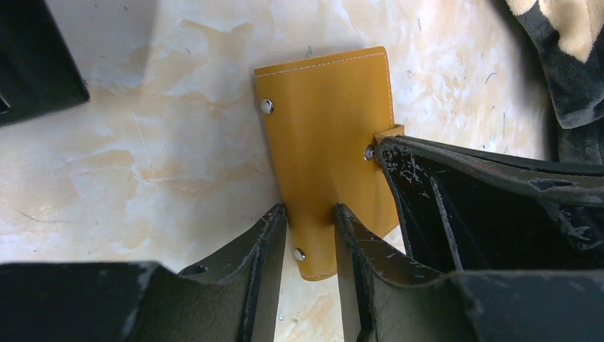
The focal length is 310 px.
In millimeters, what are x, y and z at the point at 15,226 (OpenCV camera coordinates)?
(-92, 17, 96)

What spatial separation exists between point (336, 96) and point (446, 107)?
121 mm

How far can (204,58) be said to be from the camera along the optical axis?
0.121 m

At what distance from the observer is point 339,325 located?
194mm

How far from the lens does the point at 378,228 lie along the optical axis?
17.6 cm

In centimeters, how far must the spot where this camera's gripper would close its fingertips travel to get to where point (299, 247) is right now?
2.0

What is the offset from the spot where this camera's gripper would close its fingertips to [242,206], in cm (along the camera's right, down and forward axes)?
(-3.0, -0.3, -0.8)

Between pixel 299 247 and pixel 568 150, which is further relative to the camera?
pixel 568 150

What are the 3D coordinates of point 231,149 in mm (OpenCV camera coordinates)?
(-33, -9, 134)

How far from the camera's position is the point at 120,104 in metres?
0.107

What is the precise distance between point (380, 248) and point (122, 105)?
0.328 ft

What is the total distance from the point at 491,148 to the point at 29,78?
311mm

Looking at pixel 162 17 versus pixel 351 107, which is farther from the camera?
pixel 351 107

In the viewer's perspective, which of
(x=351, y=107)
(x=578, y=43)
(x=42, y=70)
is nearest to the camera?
(x=42, y=70)

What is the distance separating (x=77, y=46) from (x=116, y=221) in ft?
0.198

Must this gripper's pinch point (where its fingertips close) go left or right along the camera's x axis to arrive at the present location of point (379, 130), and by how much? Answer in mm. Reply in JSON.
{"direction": "right", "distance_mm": 39}

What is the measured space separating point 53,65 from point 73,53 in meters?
0.043

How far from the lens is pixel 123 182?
112mm

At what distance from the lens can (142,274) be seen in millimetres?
34

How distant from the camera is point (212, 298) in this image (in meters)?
0.047

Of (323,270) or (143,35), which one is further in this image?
(323,270)

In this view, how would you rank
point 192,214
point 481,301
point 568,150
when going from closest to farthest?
point 481,301
point 192,214
point 568,150

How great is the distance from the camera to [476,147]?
0.261m

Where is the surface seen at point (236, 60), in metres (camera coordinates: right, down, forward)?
(-0.029, -0.046, 0.129)

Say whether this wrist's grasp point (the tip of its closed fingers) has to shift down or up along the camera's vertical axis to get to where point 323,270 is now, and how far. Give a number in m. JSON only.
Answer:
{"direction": "down", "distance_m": 0.032}

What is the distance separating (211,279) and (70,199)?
0.240 ft

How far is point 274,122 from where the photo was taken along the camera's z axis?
0.133 m
